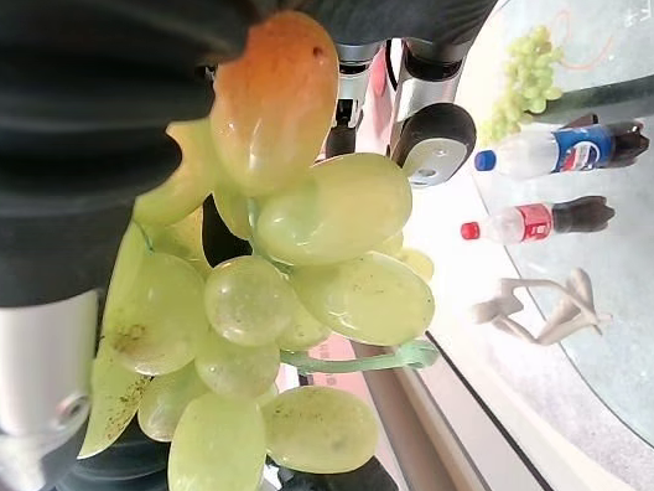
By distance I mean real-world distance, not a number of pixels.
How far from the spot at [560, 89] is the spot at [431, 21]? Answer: approx. 732 millimeters
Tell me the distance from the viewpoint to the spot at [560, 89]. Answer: approx. 679 millimeters
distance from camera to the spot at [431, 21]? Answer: approx. 80 millimeters
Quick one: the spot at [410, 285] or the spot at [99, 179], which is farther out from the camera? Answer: the spot at [410, 285]
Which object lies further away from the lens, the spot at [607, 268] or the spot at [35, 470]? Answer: the spot at [607, 268]
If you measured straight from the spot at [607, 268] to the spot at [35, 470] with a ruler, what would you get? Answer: approx. 742 millimeters
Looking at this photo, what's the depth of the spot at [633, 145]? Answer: approx. 538 millimeters
